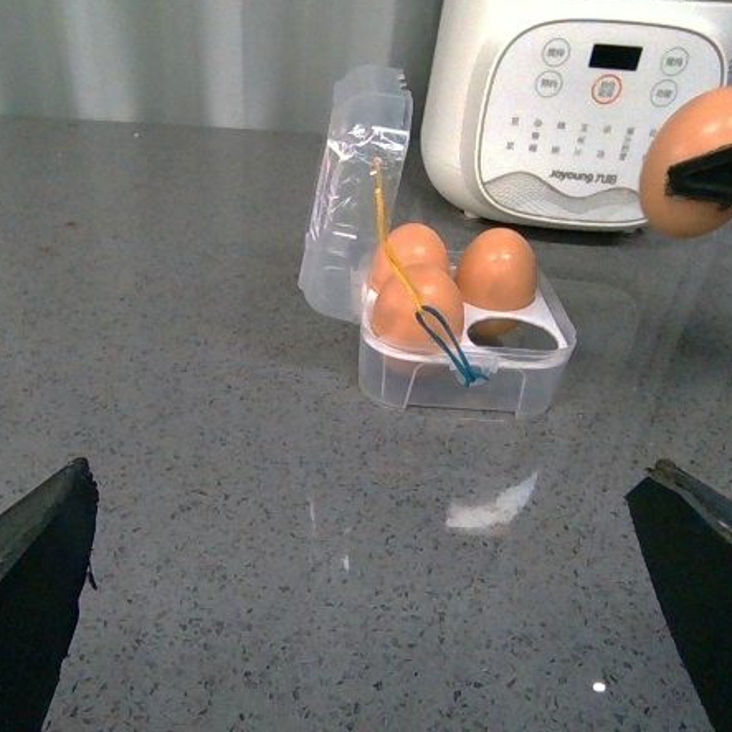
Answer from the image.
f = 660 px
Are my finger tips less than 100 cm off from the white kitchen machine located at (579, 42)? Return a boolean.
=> True
